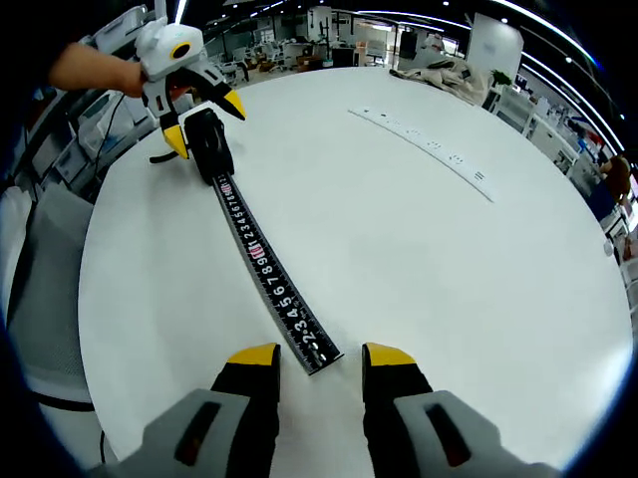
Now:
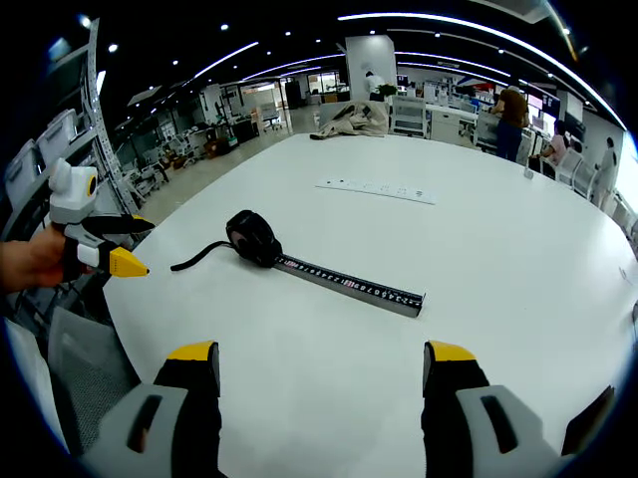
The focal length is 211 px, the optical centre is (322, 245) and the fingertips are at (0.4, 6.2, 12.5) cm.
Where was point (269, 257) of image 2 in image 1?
[209, 171]
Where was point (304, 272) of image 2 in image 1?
[227, 205]
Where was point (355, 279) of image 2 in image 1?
[268, 248]
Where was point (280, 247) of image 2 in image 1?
[230, 163]
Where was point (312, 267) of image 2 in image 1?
[240, 204]
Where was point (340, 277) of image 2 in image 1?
[255, 235]
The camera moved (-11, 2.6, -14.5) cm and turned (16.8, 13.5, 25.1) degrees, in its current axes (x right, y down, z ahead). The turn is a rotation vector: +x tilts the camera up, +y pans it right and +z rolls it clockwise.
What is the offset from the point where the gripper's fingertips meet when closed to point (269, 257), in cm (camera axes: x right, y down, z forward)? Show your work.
In image 1: (209, 171)
Lens distortion: too large to triangulate
Depth ≈ 33.0 cm
Right of the camera ≈ -8.5 cm
Down from the camera ≈ 1.9 cm
Offset = (right, down, depth) − fingertips = (-8.5, 1.9, 33.0) − (0.4, 6.2, 12.5) = (-8.9, -4.3, 20.5) cm
Between the fingers? no
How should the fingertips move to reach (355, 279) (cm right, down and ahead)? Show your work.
In image 1: (268, 248)
Lens distortion: small
Without the rotation = (268, 248) rotated by (-16.8, -13.5, -25.1) degrees = (228, 353)
Disparity in x = 228 − 355 = -127 px
Pixels from centre = 228 − 322 = -94 px
Depth = (focal length × move right − pixels from centre × move ahead) / disparity = (211 × (-11) − (-94) × (-14.5)) / (-127) = (-2321 − 1363) / (-127) = -3684 / (-127) = 29.0 cm
Right of the camera = (x − centre x) × depth / focal length = (355 − 322) × 29.0 / 211 = 4.5 cm
Down from the camera = (y − centre y) × depth / focal length = (279 − 245) × 29.0 / 211 = 4.7 cm
Offset = (right, down, depth) − fingertips = (4.5, 4.7, 29.0) − (0.4, 6.2, 12.5) = (4.1, -1.5, 16.5) cm
Between the fingers? no
